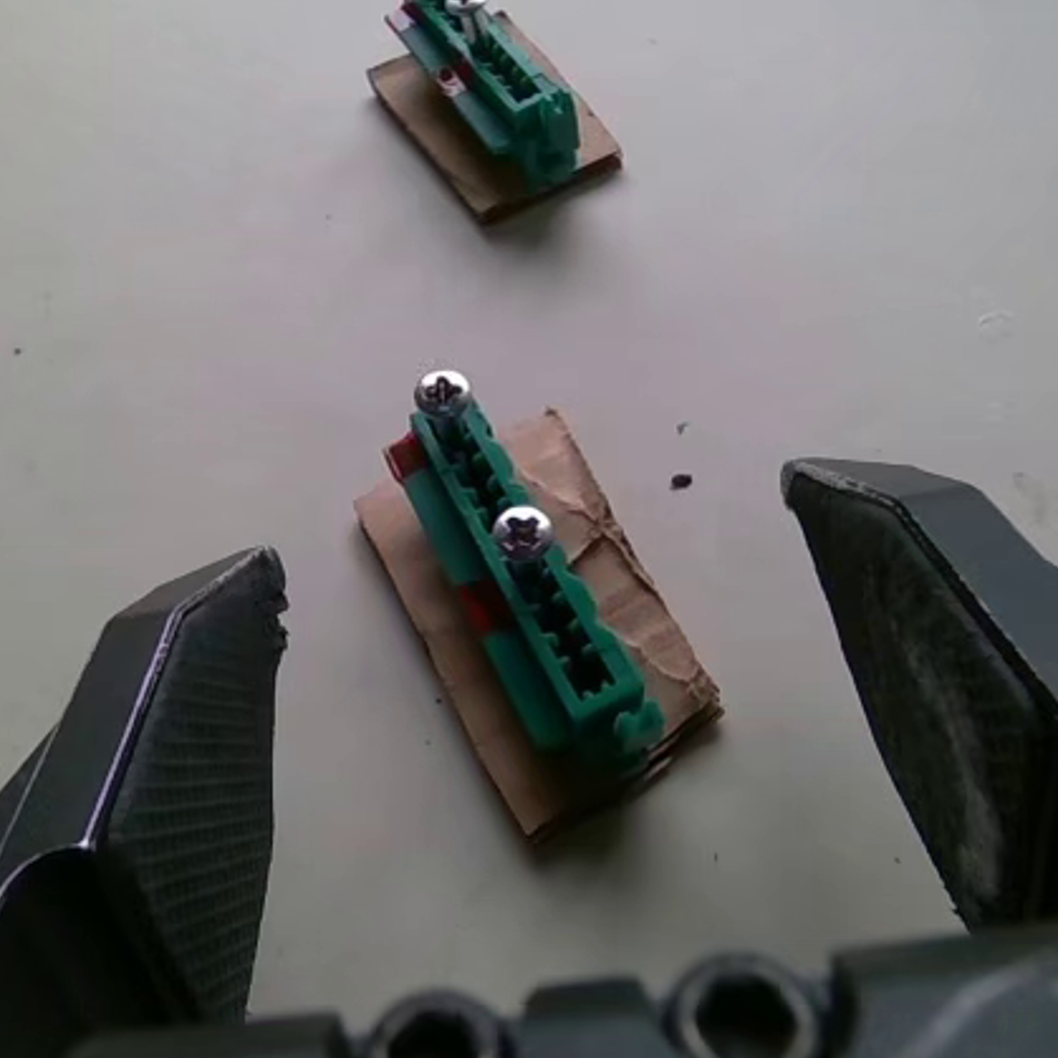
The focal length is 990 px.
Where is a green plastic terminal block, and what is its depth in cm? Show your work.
Position in the image: (571, 680)
Edge pixels: (431, 418), (617, 765)
Apparent size = √((617 − 431)² + (765 − 418)²) = 394 px
True size ≈ 4.1 cm
Depth = focal length × true size / apparent size = 990 × 4.1 / 394 = 10.3 cm
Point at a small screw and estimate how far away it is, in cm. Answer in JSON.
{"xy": [521, 531], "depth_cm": 10.1}
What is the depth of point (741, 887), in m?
0.10
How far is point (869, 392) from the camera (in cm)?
12.7
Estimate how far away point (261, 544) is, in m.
0.13
